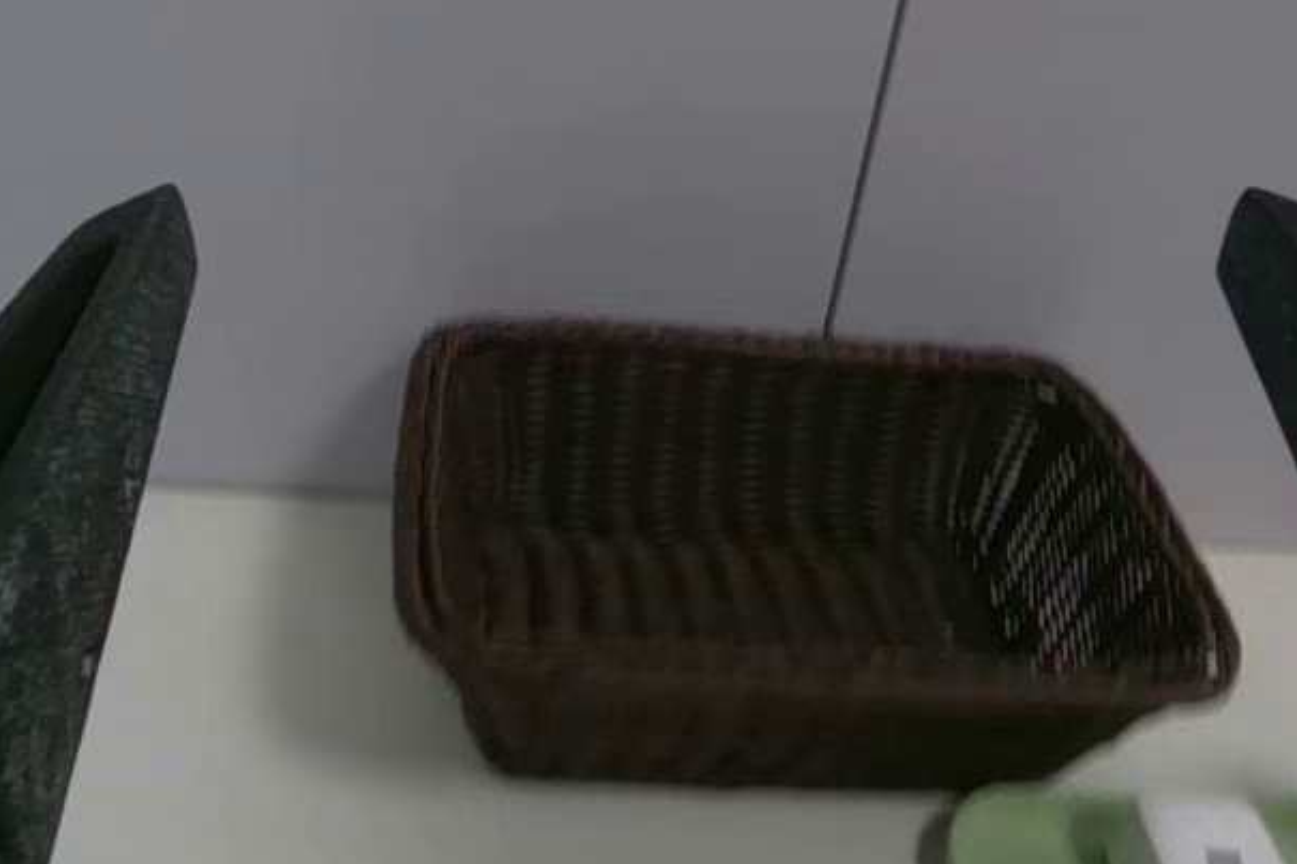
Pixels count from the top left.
how long the dark brown basket @ [800, 564] in real life
Report lengths in metres. Return JSON.
=> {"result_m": 0.295}
If I'm looking through this camera, how far away is the dark brown basket @ [800, 564], in metres? Return JSON.
=> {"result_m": 0.615}
